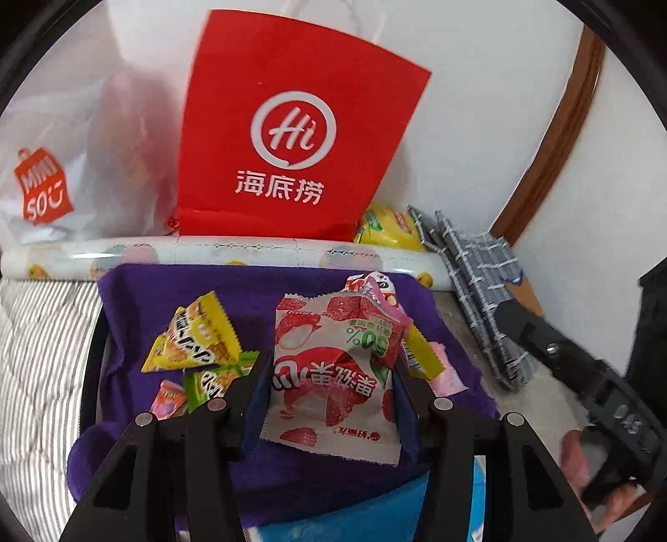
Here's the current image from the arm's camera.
Must the yellow packet near (200, 337) go left or right to be in the horizontal centre of the picture? Answer in JSON. -> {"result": "right"}
If the robot picked up the green packet near (204, 385), which way would it have to carry it in the image to reach the red bag near (297, 111), down or up? Answer in JSON. -> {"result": "up"}
Tell me: right or left, which way does the green packet near (204, 385) have to move to be centred across the width of the photo? Answer in JSON. -> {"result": "right"}
How does the red bag near (297, 111) compare with the strawberry-printed white packet near (337, 343) in distance from the camera? Answer closer or farther. Answer in JSON. -> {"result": "farther"}
To get the red bag near (297, 111) onto the strawberry-printed white packet near (337, 343), is the required image direction down or up? Answer in JSON. -> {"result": "down"}
To be at the purple towel near (281, 482), must the red bag near (297, 111) go farther from the camera or closer to it? Answer in JSON. -> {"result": "closer"}
Hey, how would you shift the purple towel near (281, 482) so it ends up where the green packet near (204, 385) is? Use the camera's left/right, up/down and forward/back. Report lengths in centimeters. Count right and up and forward as positive. Answer in JSON. -> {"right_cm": -5.0, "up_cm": 6.7, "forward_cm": 1.2}
